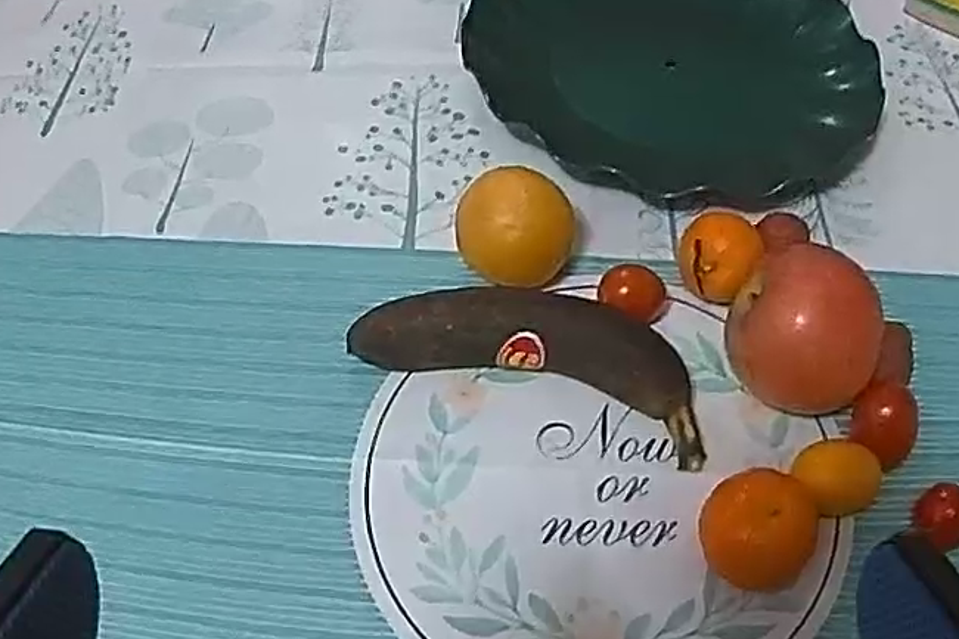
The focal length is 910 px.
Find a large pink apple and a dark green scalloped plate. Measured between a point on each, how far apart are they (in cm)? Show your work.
Large pink apple: pixel (806, 328), depth ≈ 33.4 cm
Dark green scalloped plate: pixel (674, 74), depth ≈ 50.2 cm
Gap in the image plane ≈ 13.8 cm
Depth gap = 50.2 - 33.4 = 16.8 cm
Straight-line distance = √(gap in the image plane² + depth gap²) = √(13.8² + 16.8²) = 21.7 cm
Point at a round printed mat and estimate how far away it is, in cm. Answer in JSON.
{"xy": [589, 551], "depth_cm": 33.7}
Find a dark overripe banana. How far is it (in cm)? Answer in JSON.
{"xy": [524, 341], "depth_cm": 36.7}
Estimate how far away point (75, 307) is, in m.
0.41
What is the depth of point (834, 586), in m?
0.32
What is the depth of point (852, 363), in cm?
33.5
